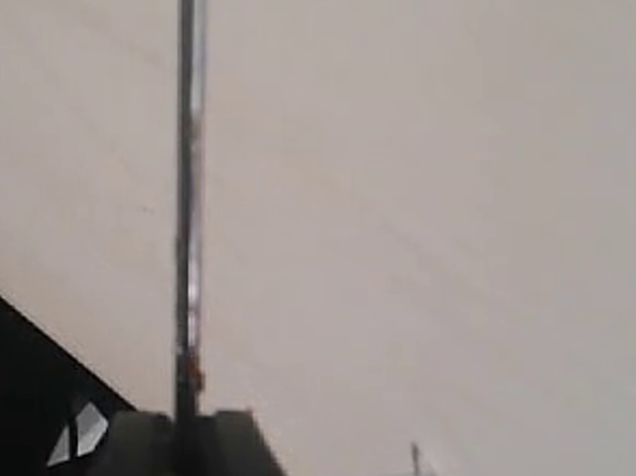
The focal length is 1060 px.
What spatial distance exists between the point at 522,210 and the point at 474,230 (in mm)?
10

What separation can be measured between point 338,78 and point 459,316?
0.188ft

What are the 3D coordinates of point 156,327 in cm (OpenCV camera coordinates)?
(-3.8, 2.1, 25.0)

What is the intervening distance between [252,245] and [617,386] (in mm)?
81

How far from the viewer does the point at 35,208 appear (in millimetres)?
245

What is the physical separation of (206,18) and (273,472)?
0.14 m

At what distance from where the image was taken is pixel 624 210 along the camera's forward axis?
21.8cm

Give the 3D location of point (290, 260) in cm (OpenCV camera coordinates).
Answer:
(-0.6, 0.5, 23.7)

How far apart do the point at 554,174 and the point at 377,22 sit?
0.150 ft

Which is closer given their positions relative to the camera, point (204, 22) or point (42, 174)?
point (204, 22)

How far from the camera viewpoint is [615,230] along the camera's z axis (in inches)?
8.67

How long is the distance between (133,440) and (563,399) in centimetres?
14.8

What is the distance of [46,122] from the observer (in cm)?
23.6

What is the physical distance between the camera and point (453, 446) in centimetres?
24.6

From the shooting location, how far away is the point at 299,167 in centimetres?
22.8

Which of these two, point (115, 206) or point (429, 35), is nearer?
point (429, 35)

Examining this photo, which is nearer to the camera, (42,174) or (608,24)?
(608,24)

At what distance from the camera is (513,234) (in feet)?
0.74

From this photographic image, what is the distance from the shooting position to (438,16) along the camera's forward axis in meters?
0.21

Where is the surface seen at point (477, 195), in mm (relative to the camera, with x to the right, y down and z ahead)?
(32, -9, 223)

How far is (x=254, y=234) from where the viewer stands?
0.775ft
